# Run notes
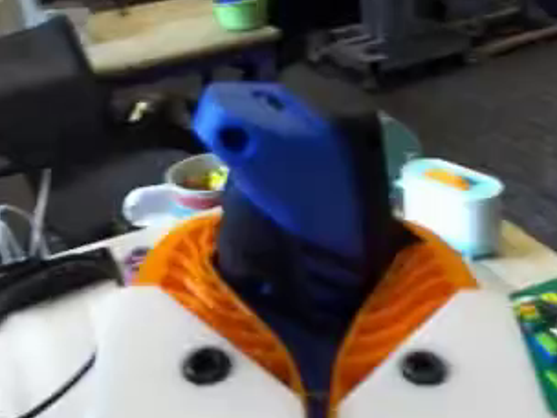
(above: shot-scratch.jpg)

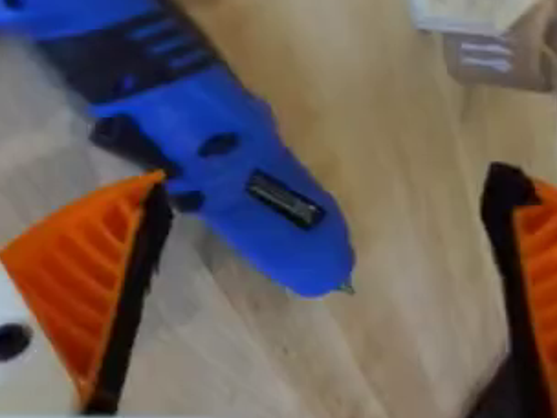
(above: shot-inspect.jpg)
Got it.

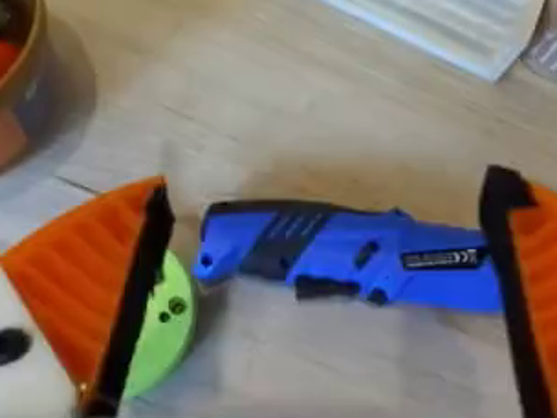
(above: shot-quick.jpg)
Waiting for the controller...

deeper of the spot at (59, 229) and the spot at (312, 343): The spot at (312, 343)
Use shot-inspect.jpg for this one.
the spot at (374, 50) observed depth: 1 ft
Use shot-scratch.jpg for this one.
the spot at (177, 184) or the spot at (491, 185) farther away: The spot at (177, 184)
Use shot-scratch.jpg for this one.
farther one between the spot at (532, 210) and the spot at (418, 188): The spot at (532, 210)
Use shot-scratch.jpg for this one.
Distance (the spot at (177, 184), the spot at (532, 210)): 5 ft
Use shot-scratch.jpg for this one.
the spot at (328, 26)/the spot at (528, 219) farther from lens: The spot at (328, 26)
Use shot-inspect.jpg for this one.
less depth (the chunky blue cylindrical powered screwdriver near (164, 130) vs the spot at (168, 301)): The chunky blue cylindrical powered screwdriver near (164, 130)
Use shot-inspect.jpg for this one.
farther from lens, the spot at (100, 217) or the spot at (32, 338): The spot at (100, 217)
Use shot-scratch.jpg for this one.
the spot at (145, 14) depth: 8 ft
